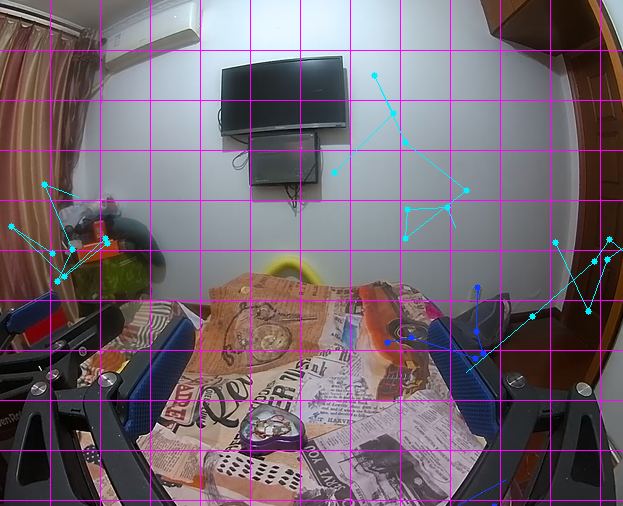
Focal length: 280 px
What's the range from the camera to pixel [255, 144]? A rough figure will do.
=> 1.5 metres
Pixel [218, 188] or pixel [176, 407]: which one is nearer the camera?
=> pixel [176, 407]
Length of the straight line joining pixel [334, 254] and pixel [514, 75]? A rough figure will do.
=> 1.8 metres
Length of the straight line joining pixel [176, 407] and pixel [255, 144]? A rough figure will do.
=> 1.4 metres
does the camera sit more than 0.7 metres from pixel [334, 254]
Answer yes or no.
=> yes
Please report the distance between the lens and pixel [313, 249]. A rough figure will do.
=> 1.7 metres
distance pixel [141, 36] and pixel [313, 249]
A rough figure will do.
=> 2.0 metres
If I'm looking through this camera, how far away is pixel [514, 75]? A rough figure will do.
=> 1.2 metres
